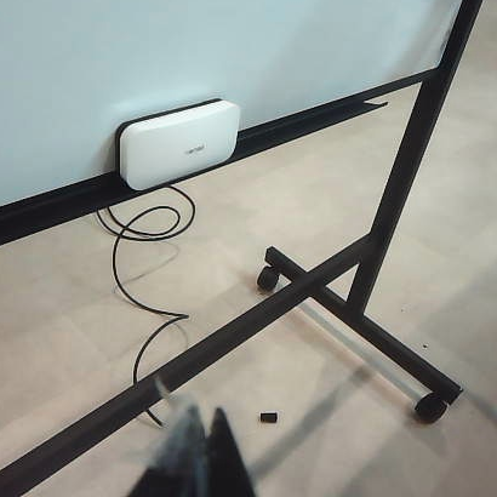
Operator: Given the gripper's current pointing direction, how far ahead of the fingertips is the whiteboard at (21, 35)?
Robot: Around 31.5 cm
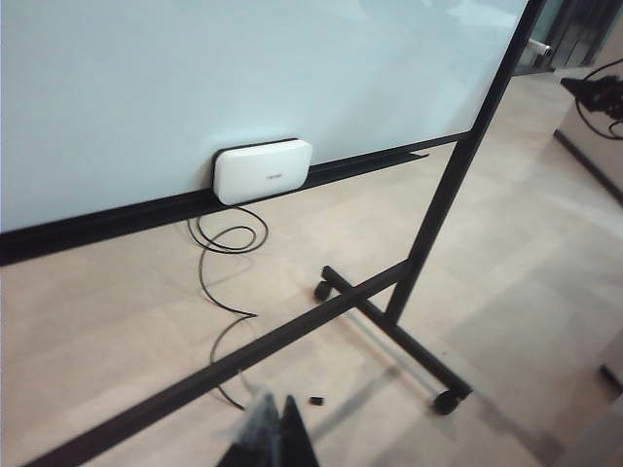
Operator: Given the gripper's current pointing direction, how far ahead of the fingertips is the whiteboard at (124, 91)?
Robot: Around 31.9 cm
